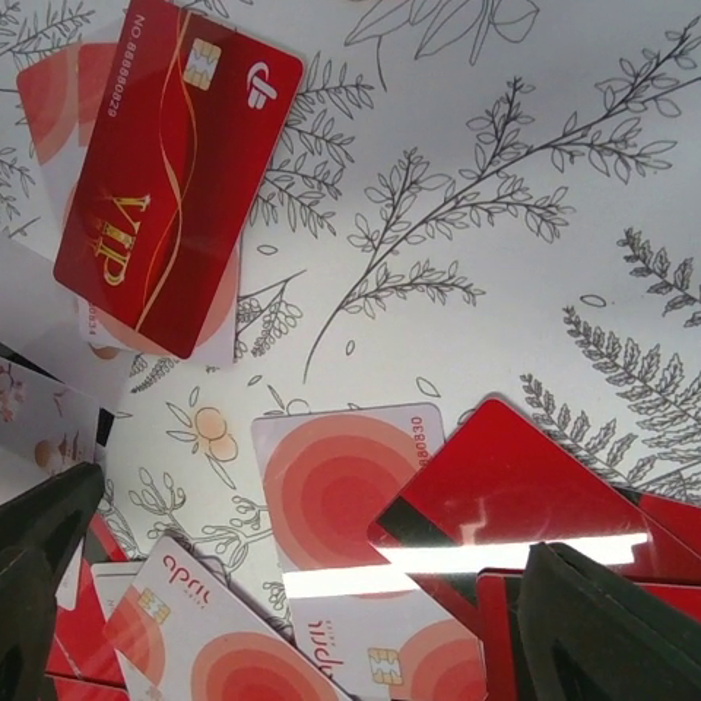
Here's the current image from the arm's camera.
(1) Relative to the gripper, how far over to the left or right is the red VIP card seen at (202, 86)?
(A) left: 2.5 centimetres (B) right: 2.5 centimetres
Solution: A
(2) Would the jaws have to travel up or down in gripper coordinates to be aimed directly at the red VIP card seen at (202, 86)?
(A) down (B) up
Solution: B
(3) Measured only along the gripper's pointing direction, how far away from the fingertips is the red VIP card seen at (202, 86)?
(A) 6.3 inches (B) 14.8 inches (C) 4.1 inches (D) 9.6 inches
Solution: C
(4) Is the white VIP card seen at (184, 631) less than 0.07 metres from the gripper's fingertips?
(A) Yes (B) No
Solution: B
